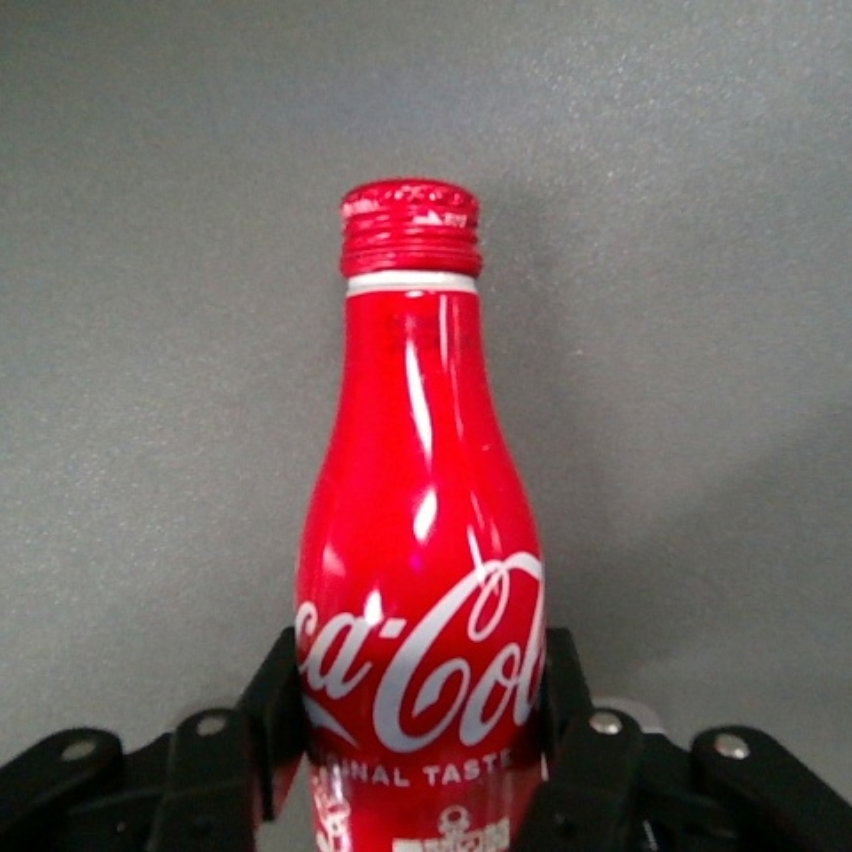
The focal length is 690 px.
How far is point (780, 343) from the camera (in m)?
0.162
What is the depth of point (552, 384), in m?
0.166
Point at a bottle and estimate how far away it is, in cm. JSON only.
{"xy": [419, 584], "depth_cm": 11.0}
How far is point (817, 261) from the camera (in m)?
0.161
